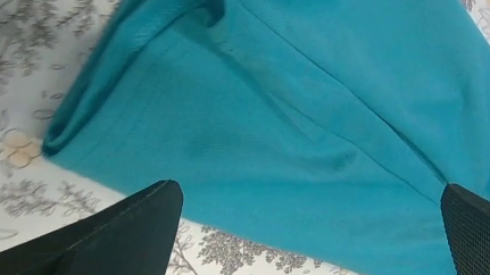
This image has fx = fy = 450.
(1) how far the teal cloth near [291, 65] from gripper fingers
I need it in millimetres.
Solution: approximately 104mm
